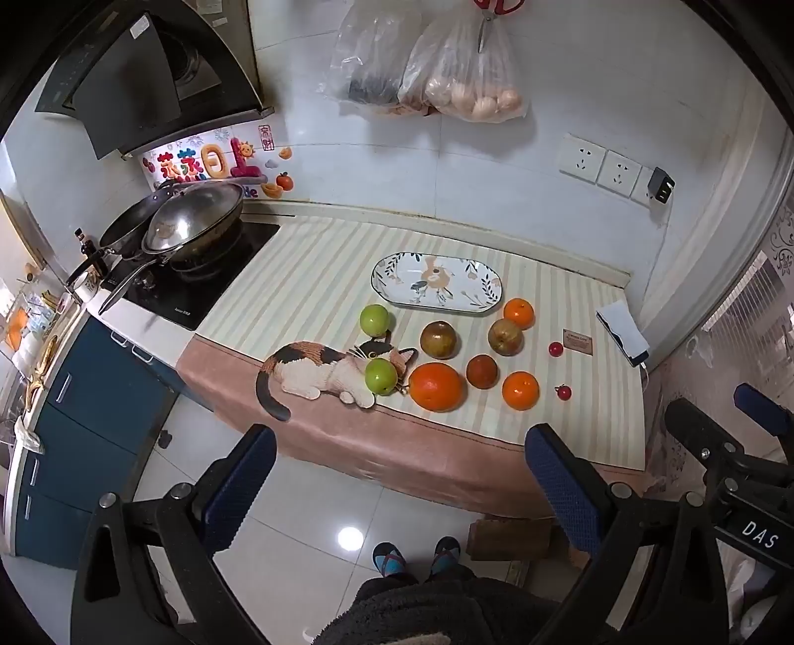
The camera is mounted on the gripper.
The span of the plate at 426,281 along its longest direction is 282 millimeters.
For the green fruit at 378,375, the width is 52 millimeters.
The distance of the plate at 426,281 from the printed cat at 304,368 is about 316 millimeters.
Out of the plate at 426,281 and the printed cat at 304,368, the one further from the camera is the plate.
